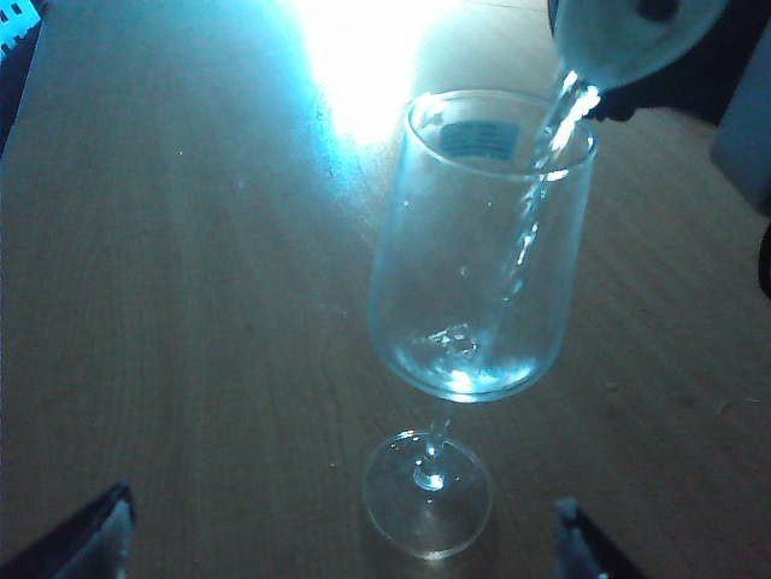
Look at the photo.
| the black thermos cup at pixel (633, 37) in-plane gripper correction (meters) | 0.07 right, 0.07 up |
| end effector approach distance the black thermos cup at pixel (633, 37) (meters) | 0.10 |
